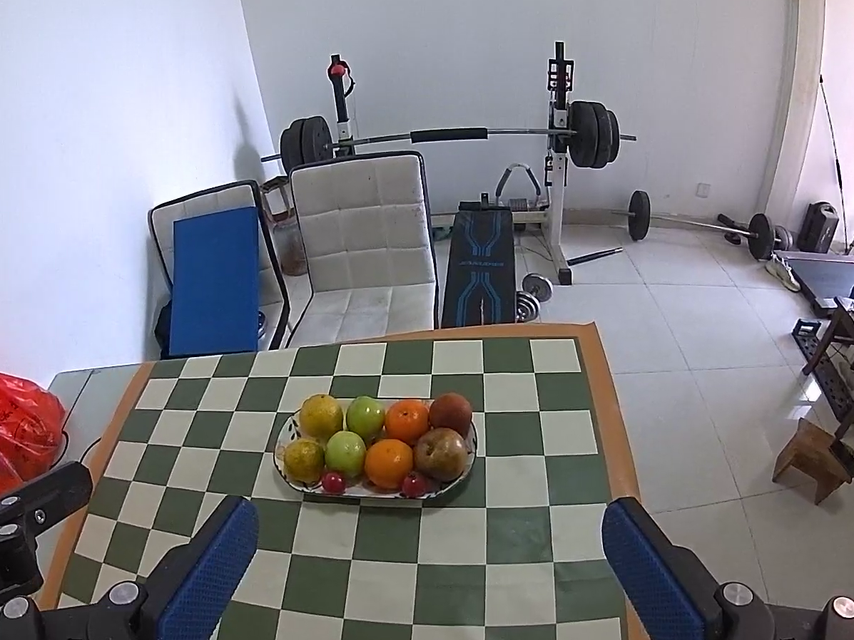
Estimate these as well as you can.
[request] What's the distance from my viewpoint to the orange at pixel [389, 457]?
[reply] It's roughly 53.0 cm from the lens.
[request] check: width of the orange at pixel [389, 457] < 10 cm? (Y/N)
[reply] Y
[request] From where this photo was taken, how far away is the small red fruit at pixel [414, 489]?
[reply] Depth: 51.2 cm.
